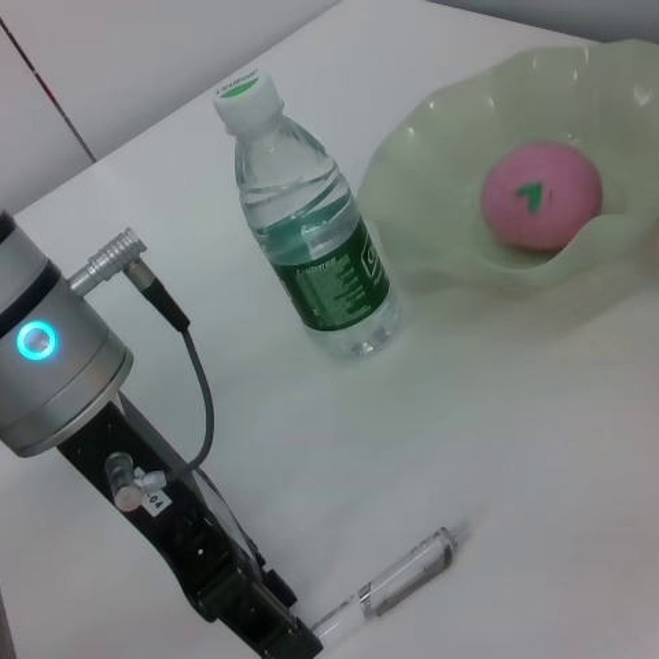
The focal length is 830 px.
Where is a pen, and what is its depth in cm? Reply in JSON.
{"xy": [393, 591], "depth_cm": 38.1}
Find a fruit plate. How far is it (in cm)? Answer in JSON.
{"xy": [448, 139], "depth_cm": 57.0}
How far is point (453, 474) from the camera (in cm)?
41.6
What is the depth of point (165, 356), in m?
0.59
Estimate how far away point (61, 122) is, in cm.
86.5
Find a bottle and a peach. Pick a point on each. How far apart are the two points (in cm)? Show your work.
Bottle: pixel (310, 227), depth ≈ 44.6 cm
Peach: pixel (538, 194), depth ≈ 47.1 cm
Gap across the image ≈ 13.1 cm
Depth gap = 47.1 - 44.6 = 2.5 cm
Total distance = sqrt(gap across the image^2 + depth gap^2) = sqrt(13.1^2 + 2.5^2) = 13.3 cm
